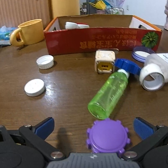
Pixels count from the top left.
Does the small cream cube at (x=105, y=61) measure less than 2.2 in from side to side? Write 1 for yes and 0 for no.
1
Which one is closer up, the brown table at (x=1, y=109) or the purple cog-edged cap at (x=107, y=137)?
The purple cog-edged cap
